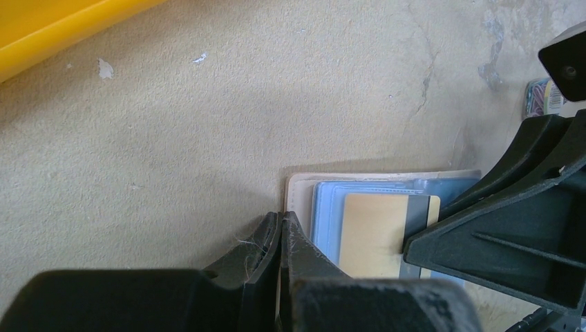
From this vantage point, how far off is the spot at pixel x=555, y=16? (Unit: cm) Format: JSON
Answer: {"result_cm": 29}
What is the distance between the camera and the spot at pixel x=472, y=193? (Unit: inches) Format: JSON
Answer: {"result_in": 7}
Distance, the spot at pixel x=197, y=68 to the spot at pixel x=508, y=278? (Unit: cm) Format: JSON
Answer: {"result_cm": 18}
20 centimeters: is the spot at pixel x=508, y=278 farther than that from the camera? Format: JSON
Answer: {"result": false}
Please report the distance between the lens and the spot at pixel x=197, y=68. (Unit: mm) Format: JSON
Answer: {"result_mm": 129}
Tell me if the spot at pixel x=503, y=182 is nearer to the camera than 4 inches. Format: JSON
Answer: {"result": false}
